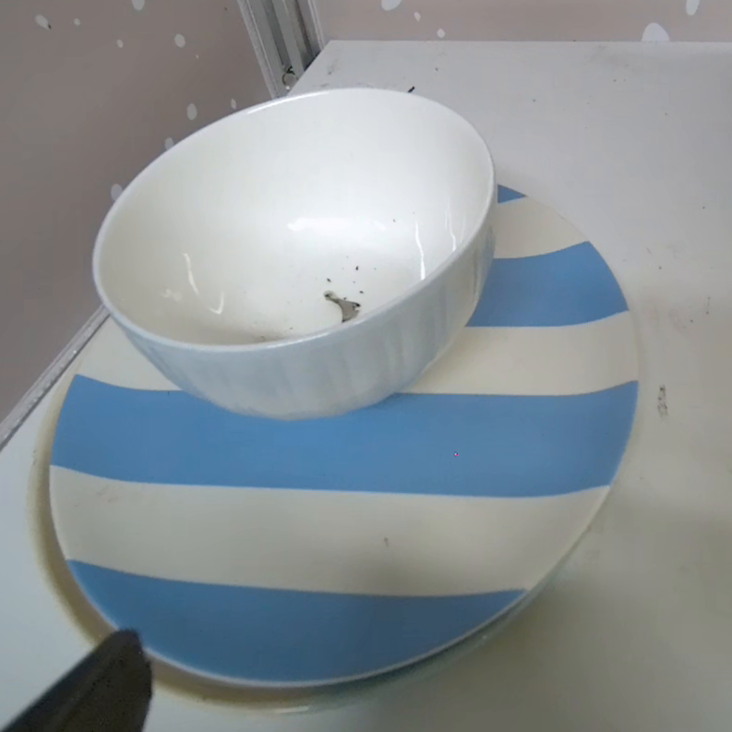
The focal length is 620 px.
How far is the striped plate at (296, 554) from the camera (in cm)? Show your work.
True span: about 18.4 cm
Edges: (66, 559), (636, 363)
Apparent span = sqrt((636 - 66)^2 + (559 - 363)^2) = 603 px
Depth = focal length * true span / apparent span = 620 * 18.4 / 603 = 18.9 cm
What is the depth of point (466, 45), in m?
0.409
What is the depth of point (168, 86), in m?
0.394
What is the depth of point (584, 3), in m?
0.418
